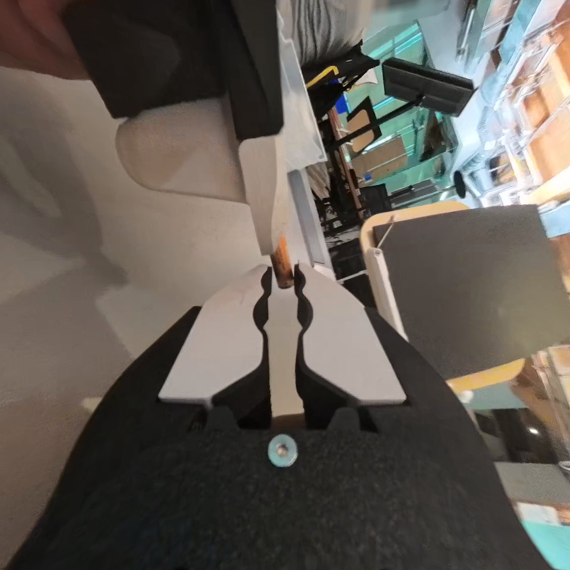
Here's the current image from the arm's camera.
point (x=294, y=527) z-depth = 4 centimetres.
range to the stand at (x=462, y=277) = 44 centimetres.
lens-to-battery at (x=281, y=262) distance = 13 centimetres.
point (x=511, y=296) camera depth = 45 centimetres.
